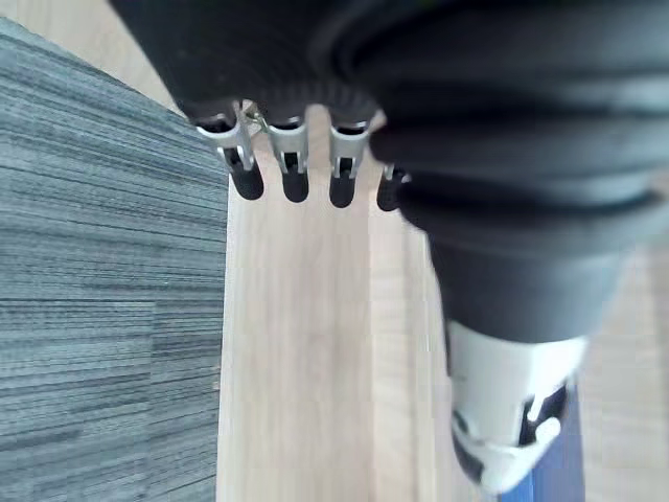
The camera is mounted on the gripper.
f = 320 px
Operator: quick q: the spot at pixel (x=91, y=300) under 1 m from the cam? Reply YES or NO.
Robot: YES
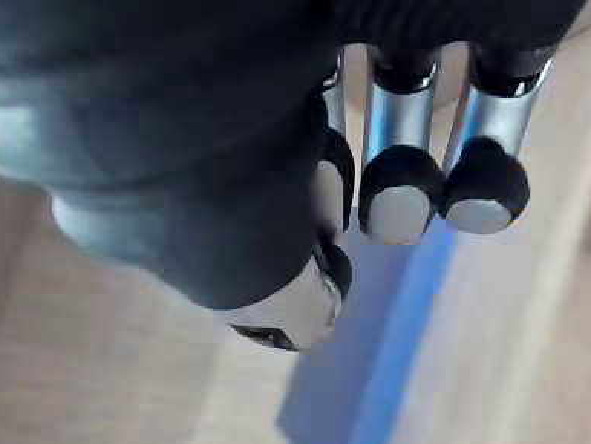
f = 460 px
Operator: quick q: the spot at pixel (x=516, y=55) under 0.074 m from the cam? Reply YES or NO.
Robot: NO
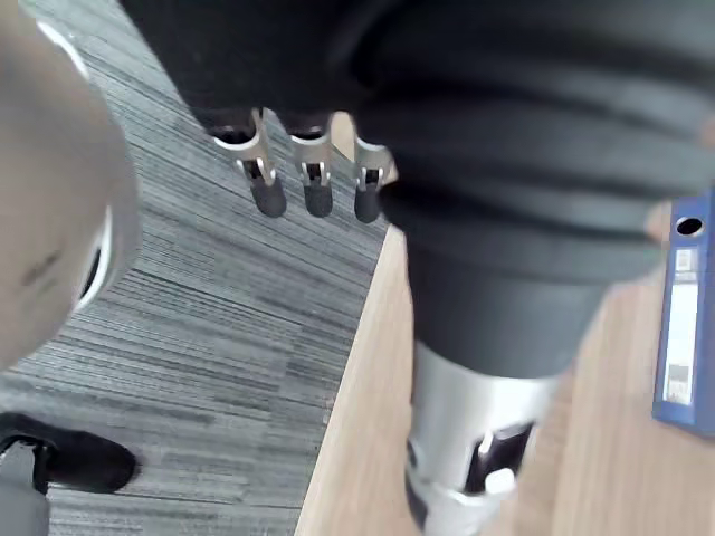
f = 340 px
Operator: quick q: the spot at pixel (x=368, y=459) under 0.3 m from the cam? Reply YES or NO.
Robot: NO
